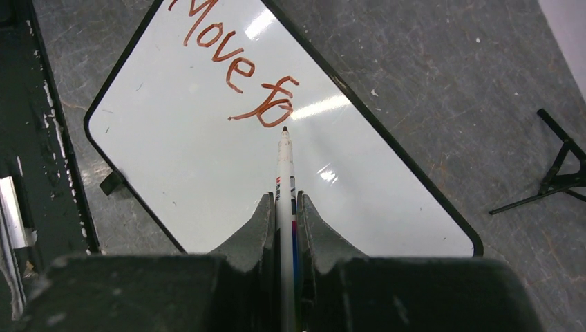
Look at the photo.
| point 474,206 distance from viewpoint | 390 mm |
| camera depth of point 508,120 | 429 mm |
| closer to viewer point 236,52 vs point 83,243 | Point 236,52 |
